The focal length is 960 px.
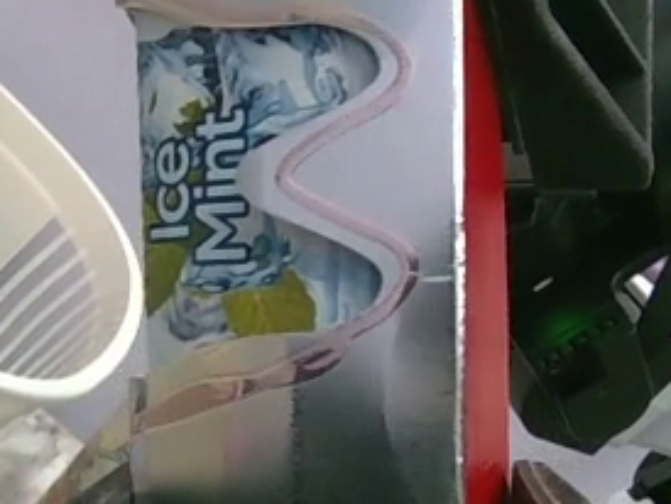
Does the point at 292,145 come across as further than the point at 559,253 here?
No

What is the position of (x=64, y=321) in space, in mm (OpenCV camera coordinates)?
(-185, 49, 665)

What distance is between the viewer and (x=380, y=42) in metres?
0.112

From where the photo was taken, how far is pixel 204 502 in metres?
0.117

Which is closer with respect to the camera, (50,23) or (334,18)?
(334,18)

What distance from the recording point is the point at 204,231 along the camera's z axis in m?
0.119

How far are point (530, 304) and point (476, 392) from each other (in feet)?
0.641

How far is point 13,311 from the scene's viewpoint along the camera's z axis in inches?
27.86

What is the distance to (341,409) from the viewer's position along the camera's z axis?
111 mm

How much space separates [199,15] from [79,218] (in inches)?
23.77

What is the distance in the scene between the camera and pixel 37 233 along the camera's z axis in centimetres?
71.3

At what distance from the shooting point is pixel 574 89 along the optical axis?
153mm

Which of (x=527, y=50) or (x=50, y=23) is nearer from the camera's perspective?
(x=527, y=50)

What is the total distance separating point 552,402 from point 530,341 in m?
0.023

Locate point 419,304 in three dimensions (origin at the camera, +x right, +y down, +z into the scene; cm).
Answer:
(1.0, 0.6, 10.9)

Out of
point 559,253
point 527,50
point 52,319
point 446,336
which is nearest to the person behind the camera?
point 446,336

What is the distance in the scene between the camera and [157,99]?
4.89 inches

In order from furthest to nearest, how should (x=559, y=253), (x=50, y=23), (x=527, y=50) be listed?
(x=50, y=23)
(x=559, y=253)
(x=527, y=50)

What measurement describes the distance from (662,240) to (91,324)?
0.428 meters

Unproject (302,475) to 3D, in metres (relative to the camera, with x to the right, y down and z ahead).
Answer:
(-0.004, 0.027, 0.112)

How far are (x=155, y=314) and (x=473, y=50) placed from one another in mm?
52

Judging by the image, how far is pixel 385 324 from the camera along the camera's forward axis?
0.110m

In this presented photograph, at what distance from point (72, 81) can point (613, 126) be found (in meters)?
0.648
